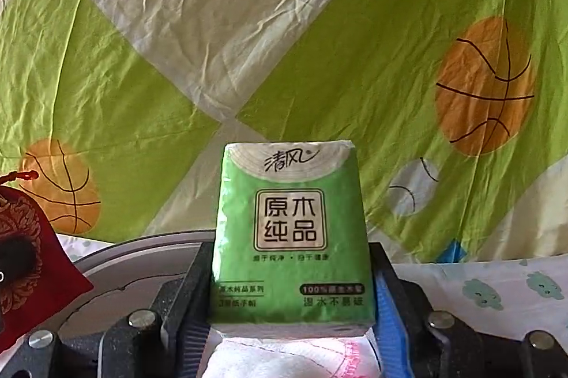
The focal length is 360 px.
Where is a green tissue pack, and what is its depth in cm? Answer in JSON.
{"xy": [289, 265], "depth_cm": 10.0}
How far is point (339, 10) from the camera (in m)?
0.346
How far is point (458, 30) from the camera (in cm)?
35.3
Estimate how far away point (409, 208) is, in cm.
40.1
